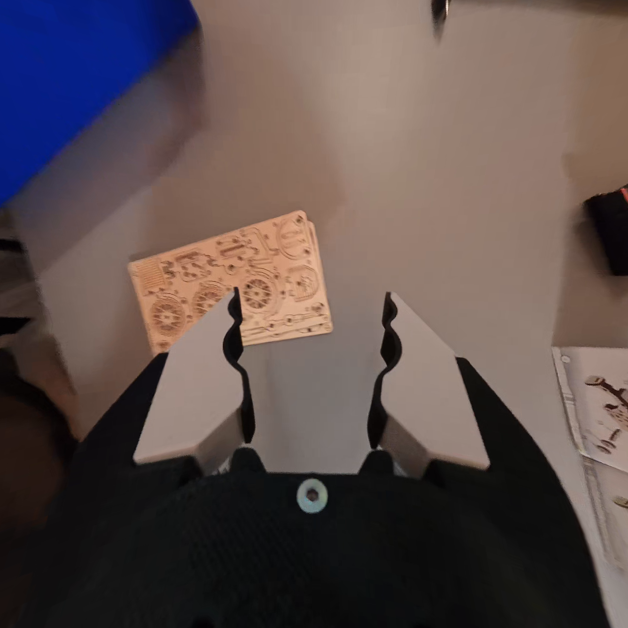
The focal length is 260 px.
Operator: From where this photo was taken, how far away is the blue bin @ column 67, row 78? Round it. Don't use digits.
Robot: Nineteen centimetres.
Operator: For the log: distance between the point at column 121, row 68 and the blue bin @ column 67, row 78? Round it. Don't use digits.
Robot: Four centimetres.
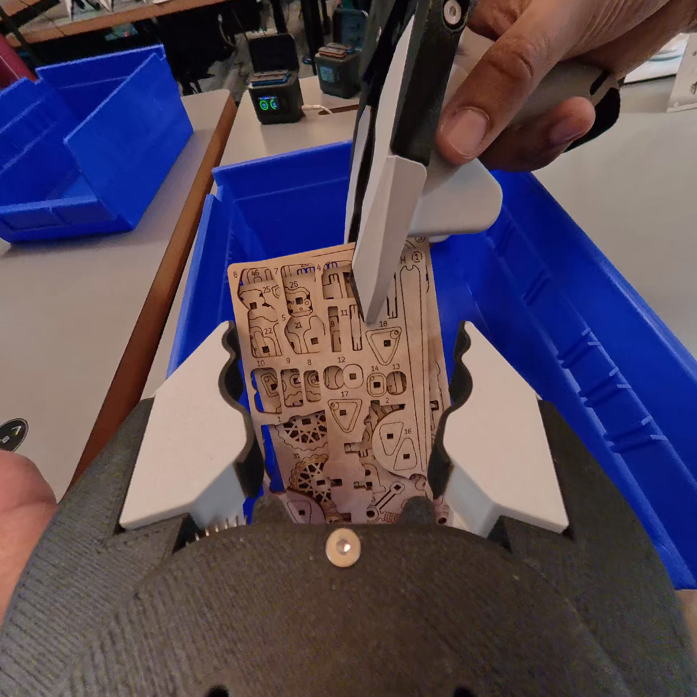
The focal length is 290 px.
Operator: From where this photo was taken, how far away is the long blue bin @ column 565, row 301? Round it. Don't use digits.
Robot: Sixteen centimetres.
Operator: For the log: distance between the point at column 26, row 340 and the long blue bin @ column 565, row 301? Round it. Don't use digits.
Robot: Forty-six centimetres.
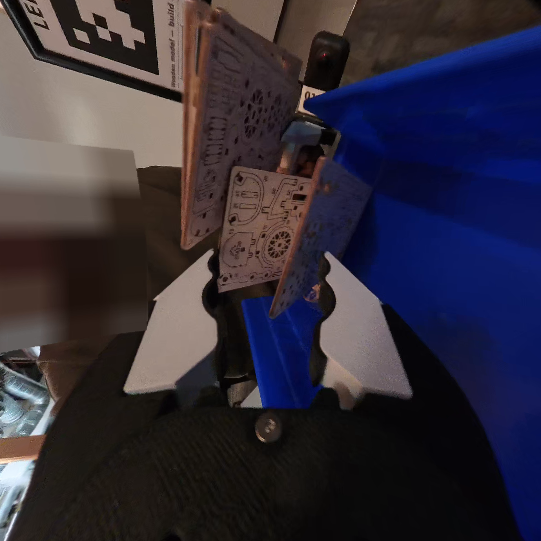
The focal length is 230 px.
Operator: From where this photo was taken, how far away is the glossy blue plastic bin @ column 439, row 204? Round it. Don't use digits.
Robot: Seventeen centimetres.
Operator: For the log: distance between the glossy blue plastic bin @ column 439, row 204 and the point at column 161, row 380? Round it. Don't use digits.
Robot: Twenty-one centimetres.
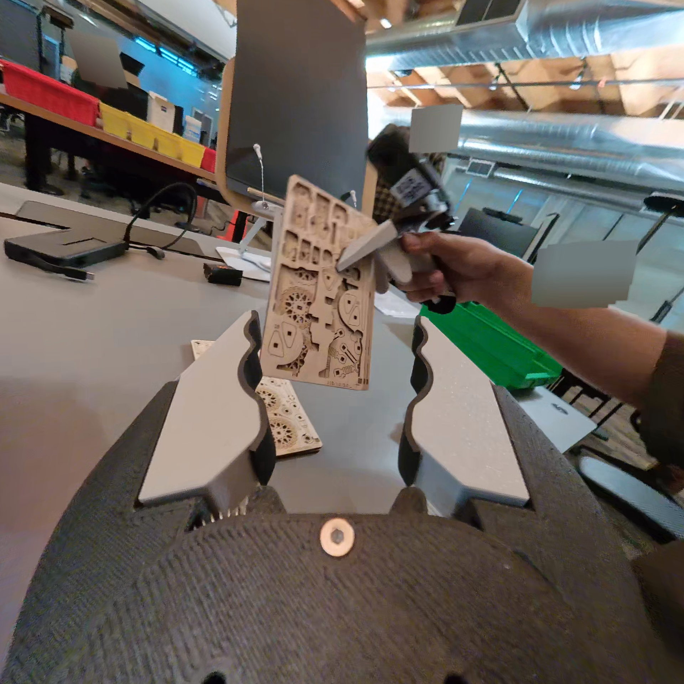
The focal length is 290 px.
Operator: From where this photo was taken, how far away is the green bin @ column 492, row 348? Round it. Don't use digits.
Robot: Fifty-eight centimetres.
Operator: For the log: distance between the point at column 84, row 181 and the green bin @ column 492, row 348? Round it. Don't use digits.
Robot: Four hundred thirteen centimetres.
